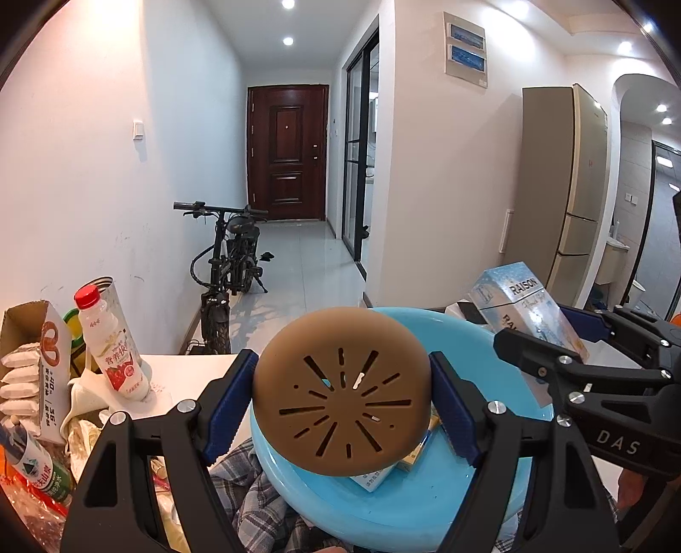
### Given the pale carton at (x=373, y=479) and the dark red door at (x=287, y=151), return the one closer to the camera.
the pale carton

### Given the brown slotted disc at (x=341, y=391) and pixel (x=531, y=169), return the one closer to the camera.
the brown slotted disc at (x=341, y=391)

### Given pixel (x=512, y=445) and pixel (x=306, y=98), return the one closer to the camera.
pixel (x=512, y=445)

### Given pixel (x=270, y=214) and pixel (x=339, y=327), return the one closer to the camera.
pixel (x=339, y=327)

